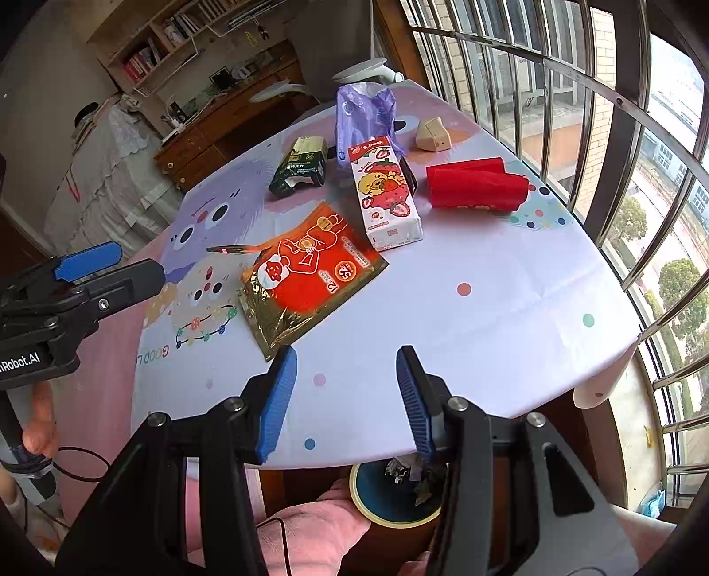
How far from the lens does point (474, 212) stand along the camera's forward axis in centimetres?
26.1

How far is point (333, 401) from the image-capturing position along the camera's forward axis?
0.22 m

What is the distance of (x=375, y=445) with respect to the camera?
0.18 m

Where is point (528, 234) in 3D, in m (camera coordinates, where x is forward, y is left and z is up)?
(0.221, -0.179, 0.044)

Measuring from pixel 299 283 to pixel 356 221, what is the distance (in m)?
0.10

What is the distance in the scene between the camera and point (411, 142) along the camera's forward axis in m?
0.37

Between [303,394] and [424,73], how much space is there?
132.1cm

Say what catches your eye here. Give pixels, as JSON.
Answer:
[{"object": "trash bin", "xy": [390, 510]}]

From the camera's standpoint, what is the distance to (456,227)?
26.0cm

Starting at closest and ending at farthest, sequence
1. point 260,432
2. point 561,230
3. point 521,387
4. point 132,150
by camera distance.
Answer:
1. point 260,432
2. point 521,387
3. point 561,230
4. point 132,150

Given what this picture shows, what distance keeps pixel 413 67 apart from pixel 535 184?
107.2 cm

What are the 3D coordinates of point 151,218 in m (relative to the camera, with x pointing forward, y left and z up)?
(1.489, 1.325, 0.413)

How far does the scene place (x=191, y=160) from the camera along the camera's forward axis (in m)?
1.37

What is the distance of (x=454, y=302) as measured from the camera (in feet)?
0.73

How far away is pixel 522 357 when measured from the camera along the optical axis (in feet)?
0.57

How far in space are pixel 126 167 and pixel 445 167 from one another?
1.86m

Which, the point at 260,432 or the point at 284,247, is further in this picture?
the point at 284,247

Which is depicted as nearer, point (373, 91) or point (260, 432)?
point (260, 432)
